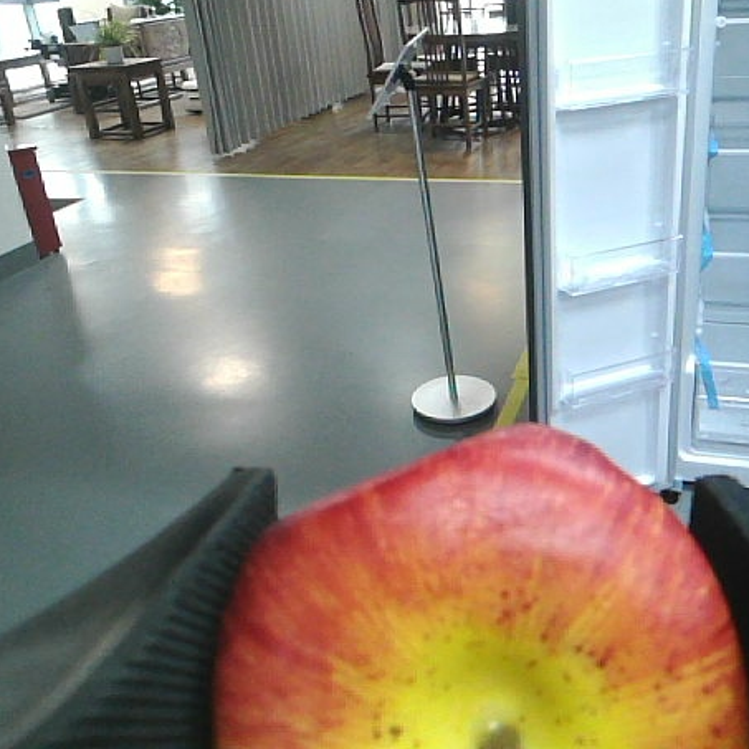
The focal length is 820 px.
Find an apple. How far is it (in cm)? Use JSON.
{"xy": [498, 596], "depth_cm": 8.7}
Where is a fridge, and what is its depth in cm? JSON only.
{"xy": [705, 91], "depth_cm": 168.7}
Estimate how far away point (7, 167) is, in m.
3.829
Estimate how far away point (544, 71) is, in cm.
150.7
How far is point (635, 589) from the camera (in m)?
0.089
